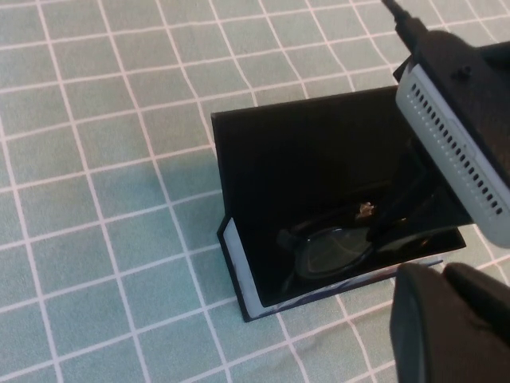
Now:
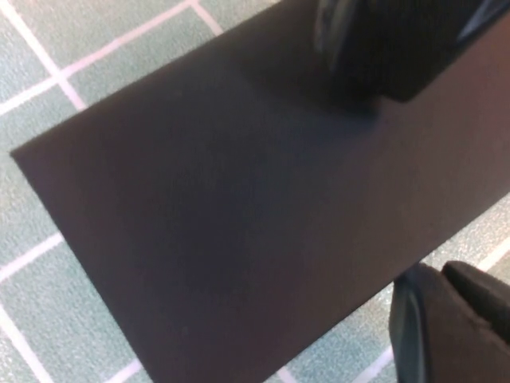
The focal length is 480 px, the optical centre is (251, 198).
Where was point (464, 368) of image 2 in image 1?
on the gripper
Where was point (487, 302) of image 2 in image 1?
on the gripper
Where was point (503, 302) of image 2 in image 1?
on the gripper
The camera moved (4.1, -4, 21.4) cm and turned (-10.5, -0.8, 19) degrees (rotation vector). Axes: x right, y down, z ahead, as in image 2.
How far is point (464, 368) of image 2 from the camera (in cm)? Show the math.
Same point in image 1: it moves with the camera, so can't triangulate
Depth by eye ≈ 6.8 cm
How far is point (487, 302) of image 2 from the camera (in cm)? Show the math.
Same point in image 1: it moves with the camera, so can't triangulate
Depth by eye ≈ 9.1 cm
